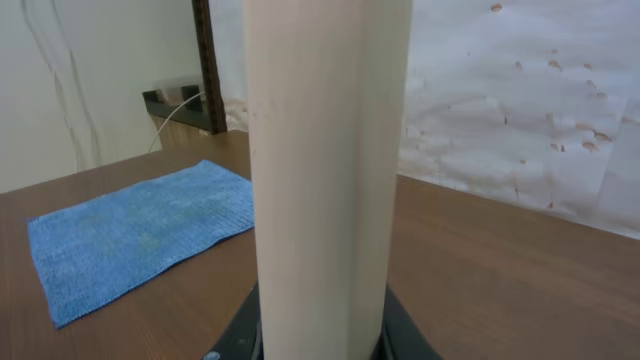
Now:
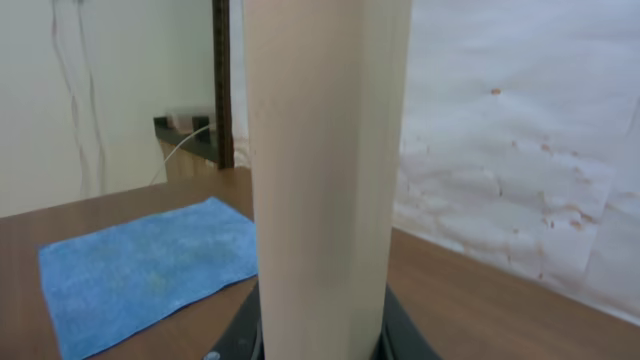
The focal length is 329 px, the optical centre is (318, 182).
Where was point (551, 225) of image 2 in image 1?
[561, 149]
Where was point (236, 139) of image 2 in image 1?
[226, 102]
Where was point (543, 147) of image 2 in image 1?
[551, 63]
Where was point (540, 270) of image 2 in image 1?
[550, 199]
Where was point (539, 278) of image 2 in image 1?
[549, 208]
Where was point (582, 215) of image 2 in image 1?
[596, 134]
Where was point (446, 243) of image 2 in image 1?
[449, 183]
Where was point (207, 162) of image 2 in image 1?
[200, 130]
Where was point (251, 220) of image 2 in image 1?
[246, 179]
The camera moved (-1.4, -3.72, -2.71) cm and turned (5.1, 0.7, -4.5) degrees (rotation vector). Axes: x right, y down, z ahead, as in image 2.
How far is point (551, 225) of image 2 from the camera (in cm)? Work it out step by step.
In image 1: (561, 149)
Lens distortion: small
Without the rotation = (561, 149) rotated by (-5.1, -0.7, 4.5) degrees = (555, 197)
Shift in y = 197 − 225 = -28 px
Pixels from centre = 197 − 182 = 15 px
Depth = (focal length × move down − pixels from centre × move ahead) ÷ shift = (329 × (-3.72) − 15 × (-2.71)) ÷ (-28) = (-1223.88 − (-40.65)) ÷ (-28) = -1183.23 ÷ (-28) = 42.3 cm
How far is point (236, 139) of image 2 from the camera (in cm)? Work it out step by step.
In image 1: (226, 102)
Lens distortion: small
Without the rotation = (226, 102) rotated by (-5.1, -0.7, 4.5) degrees = (229, 125)
Shift in y = 125 − 139 = -14 px
Pixels from centre = 125 − 182 = -57 px
Depth = (focal length × move down − pixels from centre × move ahead) ÷ shift = (329 × (-3.72) − (-57) × (-2.71)) ÷ (-14) = (-1223.88 − 154.47) ÷ (-14) = -1378.35 ÷ (-14) = 98.5 cm
